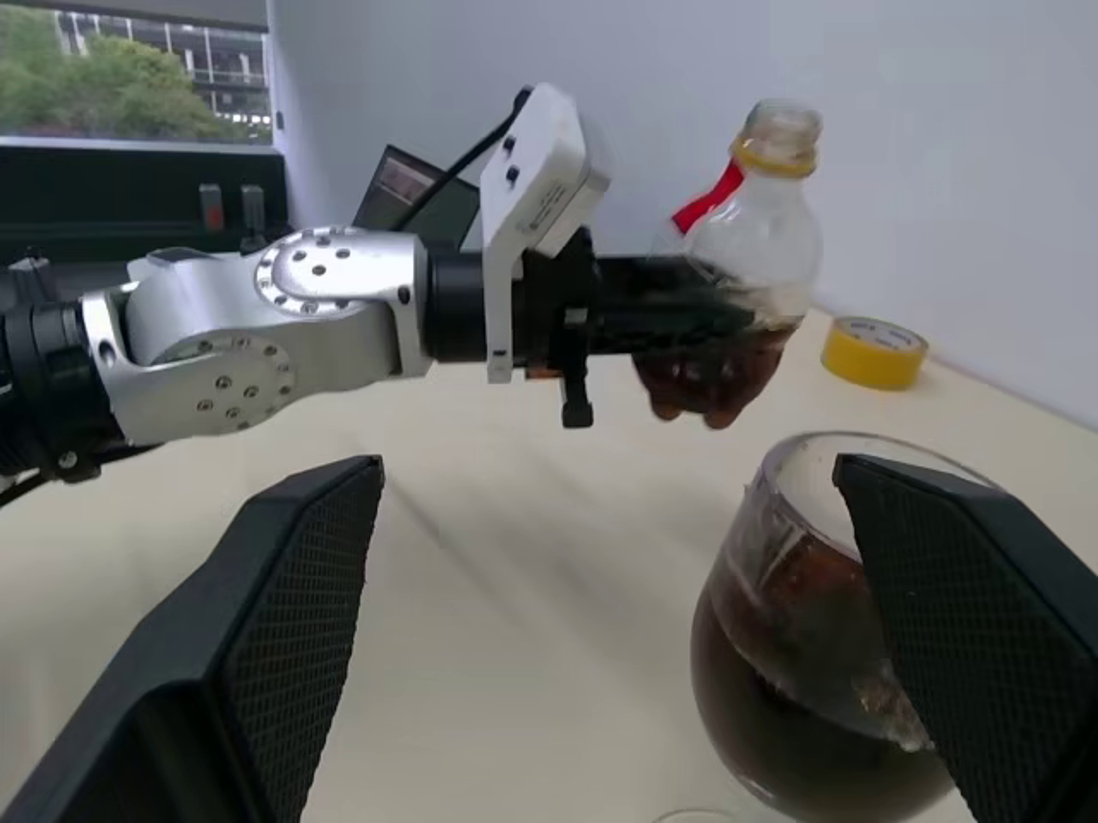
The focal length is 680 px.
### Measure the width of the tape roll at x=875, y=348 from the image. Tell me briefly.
About 8.8cm.

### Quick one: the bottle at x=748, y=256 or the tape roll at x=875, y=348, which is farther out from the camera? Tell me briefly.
I'd go with the tape roll.

